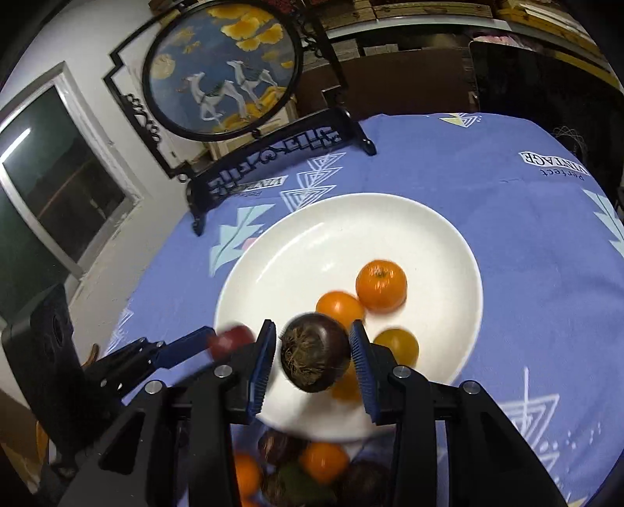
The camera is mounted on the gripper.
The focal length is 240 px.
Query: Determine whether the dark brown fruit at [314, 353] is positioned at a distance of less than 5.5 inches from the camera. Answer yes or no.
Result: yes
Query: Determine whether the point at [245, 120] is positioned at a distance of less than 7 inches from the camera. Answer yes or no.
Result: no
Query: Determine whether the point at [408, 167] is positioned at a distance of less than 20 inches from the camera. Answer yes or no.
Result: yes
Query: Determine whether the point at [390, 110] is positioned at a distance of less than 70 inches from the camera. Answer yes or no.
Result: yes
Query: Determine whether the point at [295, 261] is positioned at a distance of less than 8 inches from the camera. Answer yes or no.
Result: no
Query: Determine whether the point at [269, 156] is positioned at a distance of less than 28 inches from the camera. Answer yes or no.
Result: yes
